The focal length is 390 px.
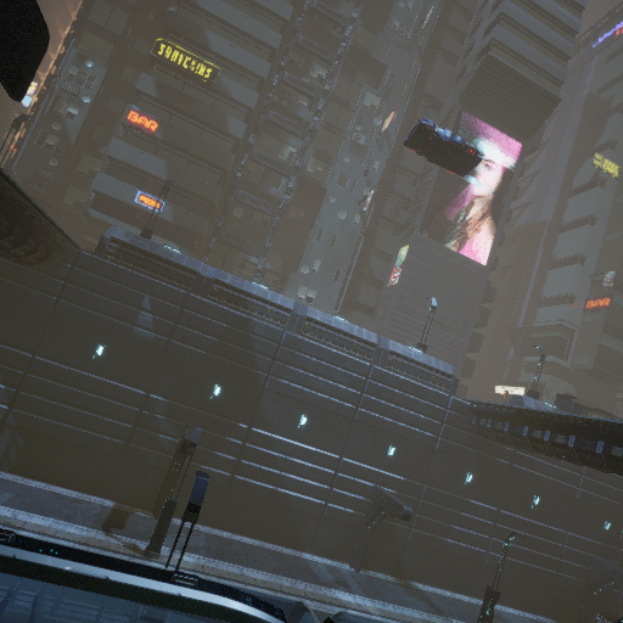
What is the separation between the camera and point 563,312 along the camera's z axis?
55294 mm

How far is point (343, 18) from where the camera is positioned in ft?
129

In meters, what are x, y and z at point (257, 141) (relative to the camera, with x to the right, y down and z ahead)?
(-5.22, -15.72, 37.57)

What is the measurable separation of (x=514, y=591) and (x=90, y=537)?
27.2 meters

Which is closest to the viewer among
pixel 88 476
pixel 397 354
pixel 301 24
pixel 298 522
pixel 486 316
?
pixel 88 476

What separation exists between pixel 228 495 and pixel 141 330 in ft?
34.6

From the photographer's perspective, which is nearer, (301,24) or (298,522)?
(298,522)

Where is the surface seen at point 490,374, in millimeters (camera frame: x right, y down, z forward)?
(28009, 10126, 62732)

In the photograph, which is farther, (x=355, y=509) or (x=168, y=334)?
(x=355, y=509)

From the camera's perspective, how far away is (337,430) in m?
23.6

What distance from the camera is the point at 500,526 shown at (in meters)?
26.0

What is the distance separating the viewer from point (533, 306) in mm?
60698

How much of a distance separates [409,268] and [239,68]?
76.3 feet

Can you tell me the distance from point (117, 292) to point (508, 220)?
1693 inches

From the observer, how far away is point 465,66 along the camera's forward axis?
45.0m

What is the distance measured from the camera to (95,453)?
1944cm

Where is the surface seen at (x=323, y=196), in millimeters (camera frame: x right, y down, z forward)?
(998, -11356, 40281)

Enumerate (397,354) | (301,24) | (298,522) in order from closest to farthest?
(298,522), (397,354), (301,24)

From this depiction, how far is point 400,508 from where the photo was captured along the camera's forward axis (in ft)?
67.3

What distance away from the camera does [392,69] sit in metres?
42.8

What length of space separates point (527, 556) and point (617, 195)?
54.6 meters

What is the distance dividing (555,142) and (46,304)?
8122 centimetres

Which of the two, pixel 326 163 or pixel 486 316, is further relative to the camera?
pixel 486 316
